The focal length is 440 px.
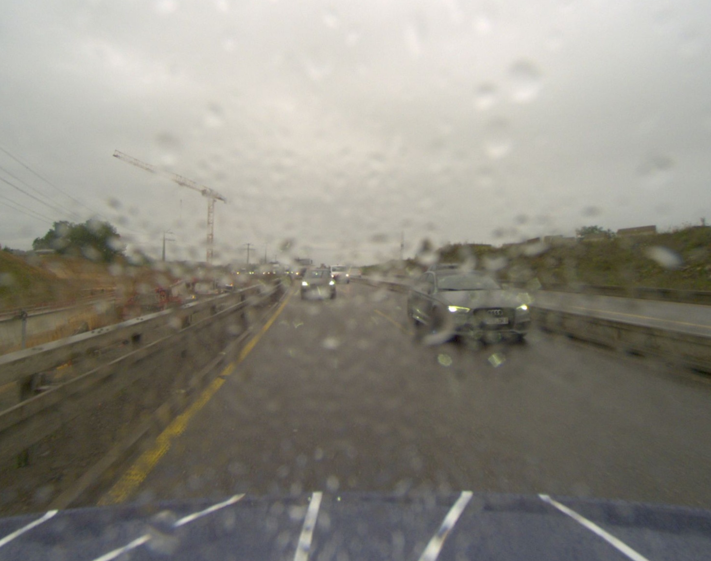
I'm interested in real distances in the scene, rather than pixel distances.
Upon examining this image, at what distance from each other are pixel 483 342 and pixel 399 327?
113 inches

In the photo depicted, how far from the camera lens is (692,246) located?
27890mm

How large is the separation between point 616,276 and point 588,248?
916cm

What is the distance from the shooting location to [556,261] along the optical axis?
39.0m

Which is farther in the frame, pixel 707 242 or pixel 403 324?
pixel 707 242

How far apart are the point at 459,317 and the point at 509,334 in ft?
3.42

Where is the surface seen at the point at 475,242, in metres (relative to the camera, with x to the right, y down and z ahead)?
(17.08, -5.60, 66.16)

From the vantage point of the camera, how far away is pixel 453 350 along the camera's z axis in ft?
28.8

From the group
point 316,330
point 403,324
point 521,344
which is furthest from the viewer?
point 403,324

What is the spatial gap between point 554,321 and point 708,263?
21.2 meters

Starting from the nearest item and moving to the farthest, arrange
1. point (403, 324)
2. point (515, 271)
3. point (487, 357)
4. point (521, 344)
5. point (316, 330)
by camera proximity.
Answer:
point (487, 357) → point (521, 344) → point (316, 330) → point (403, 324) → point (515, 271)

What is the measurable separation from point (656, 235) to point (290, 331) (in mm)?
31211

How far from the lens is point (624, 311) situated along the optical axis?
14.9 metres

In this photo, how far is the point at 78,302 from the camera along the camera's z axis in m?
73.1

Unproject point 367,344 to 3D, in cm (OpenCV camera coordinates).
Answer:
(20, 134, 940)

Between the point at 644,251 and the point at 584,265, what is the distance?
14.7 ft

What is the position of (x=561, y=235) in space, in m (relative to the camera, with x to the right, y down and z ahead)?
(22.21, -5.01, 50.60)

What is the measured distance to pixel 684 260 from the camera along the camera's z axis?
89.2 ft

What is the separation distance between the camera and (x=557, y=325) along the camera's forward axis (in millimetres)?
9826

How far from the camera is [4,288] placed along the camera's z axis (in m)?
60.4

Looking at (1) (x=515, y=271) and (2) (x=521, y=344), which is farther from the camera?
(1) (x=515, y=271)

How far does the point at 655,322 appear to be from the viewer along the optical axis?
1220 cm

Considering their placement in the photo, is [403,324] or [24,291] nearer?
[403,324]
